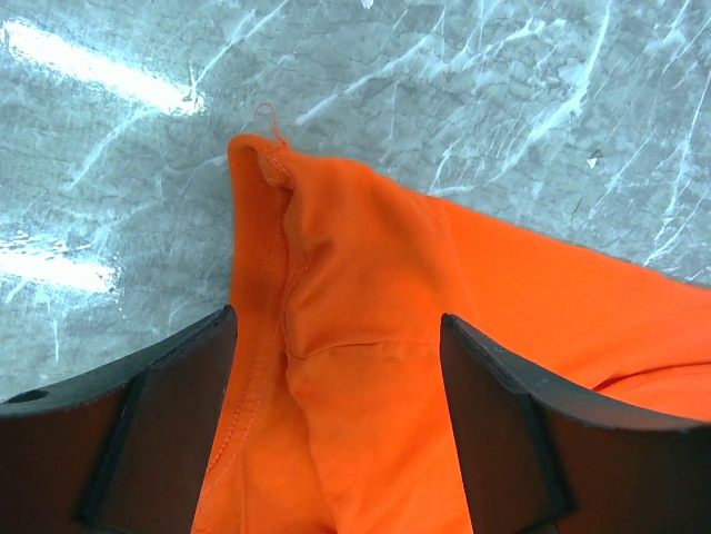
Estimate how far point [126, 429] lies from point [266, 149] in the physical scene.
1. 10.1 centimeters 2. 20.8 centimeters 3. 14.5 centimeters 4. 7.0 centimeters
3
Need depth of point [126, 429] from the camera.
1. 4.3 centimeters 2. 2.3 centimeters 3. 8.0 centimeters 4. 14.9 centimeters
3
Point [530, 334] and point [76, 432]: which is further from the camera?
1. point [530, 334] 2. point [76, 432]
1
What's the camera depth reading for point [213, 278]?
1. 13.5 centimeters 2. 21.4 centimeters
2
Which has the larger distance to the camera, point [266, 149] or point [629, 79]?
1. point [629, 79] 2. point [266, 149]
1
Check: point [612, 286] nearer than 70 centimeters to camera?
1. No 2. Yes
2
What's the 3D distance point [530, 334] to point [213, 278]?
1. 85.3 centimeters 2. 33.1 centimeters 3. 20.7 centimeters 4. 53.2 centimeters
3
